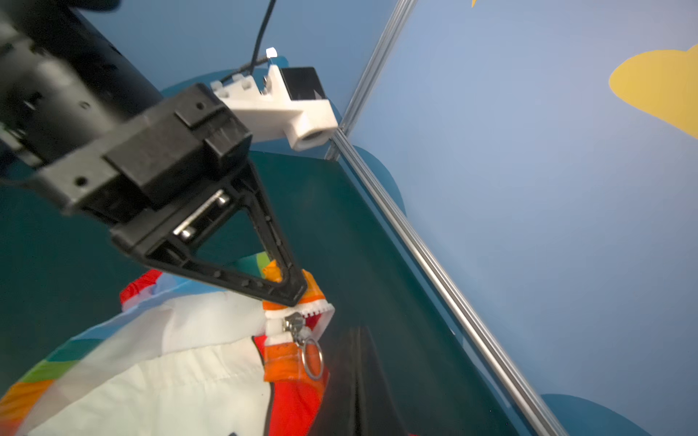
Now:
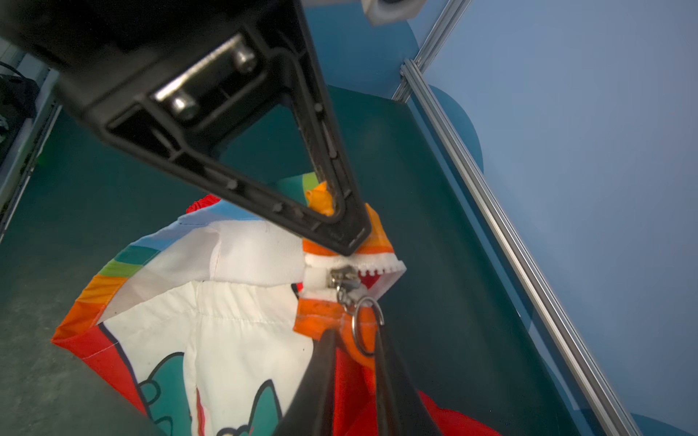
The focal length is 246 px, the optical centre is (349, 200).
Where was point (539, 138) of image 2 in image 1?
[440, 184]
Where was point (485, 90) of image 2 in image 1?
[397, 149]
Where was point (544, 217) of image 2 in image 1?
[455, 246]
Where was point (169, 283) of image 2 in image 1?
[108, 372]
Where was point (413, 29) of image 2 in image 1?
[335, 103]
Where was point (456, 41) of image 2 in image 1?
[370, 112]
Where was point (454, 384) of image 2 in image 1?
[407, 413]
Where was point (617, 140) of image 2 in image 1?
[487, 183]
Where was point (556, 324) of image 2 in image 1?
[478, 334]
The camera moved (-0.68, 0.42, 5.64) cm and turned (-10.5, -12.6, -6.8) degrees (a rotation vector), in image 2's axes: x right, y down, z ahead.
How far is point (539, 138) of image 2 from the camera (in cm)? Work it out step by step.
Match in image 1: (440, 184)
Lens distortion: small
With the camera's turn undone = (440, 184) rotated by (10.5, 12.6, 6.8) degrees = (516, 149)
Shift in x = 516 − 539 = -23 px
Pixels from centre = 516 − 349 = 167 px
Depth = (focal length × move right − pixels from centre × move ahead) / shift = (246 × (-0.68) − 167 × 5.64) / (-23) = (-167.28 − 941.88) / (-23) = -1109.16 / (-23) = 48.2 cm
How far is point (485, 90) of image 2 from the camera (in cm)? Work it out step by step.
Match in image 1: (397, 149)
Lens distortion: small, but non-square pixels can throw off triangulation
Estimated depth ≈ 57.0 cm
